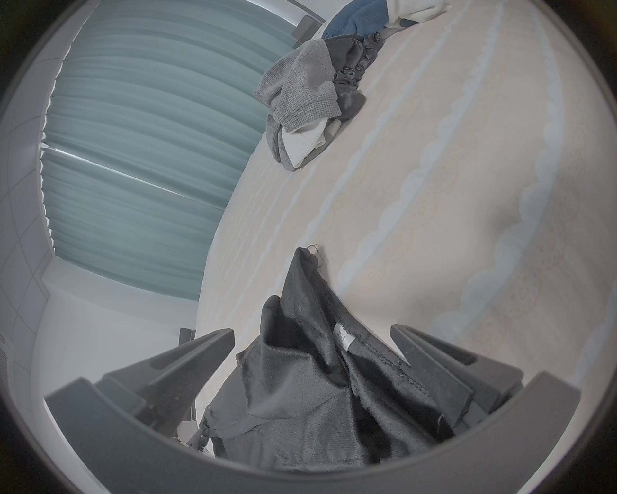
The camera is separated from point [259, 225] by 34.7 cm.
For point [180, 212] versus point [429, 280], closer to the camera is point [429, 280].
The distance from the camera to point [441, 347] is 6.1 cm.
Point [341, 123] sits 20.5 cm from the camera.
